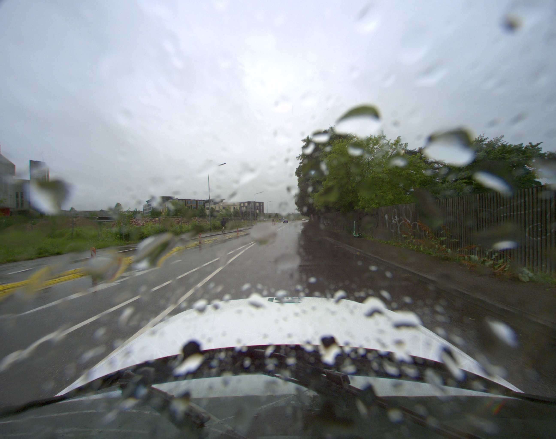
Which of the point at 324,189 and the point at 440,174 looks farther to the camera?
the point at 440,174

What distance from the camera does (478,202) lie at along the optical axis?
6.28 m

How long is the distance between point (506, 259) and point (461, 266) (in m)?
0.92

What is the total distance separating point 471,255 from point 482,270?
1.71m

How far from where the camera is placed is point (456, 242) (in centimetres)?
707

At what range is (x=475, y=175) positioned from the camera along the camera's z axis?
46.8 meters

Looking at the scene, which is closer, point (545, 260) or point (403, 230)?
point (545, 260)

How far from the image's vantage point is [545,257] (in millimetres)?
4669

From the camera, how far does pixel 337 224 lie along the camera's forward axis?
2245cm

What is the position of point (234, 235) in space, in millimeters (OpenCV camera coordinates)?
(-4852, 1728, 21425)

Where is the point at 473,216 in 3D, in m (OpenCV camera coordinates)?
(5.93, -0.06, 6.45)

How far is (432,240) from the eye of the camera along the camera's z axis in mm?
8169

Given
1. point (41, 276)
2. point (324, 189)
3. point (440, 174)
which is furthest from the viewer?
point (440, 174)

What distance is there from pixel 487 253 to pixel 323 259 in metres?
4.71

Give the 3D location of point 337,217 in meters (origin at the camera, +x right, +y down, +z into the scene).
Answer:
(6.04, -0.07, 22.45)

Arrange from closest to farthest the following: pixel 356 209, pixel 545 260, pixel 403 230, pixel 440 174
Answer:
pixel 545 260 → pixel 403 230 → pixel 356 209 → pixel 440 174

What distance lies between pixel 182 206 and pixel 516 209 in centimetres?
7871

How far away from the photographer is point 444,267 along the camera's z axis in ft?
18.8

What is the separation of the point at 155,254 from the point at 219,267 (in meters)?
4.92

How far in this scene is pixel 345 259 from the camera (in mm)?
7628

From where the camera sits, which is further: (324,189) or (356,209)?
(324,189)

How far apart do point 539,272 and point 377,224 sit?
863cm

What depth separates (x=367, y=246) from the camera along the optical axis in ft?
32.9
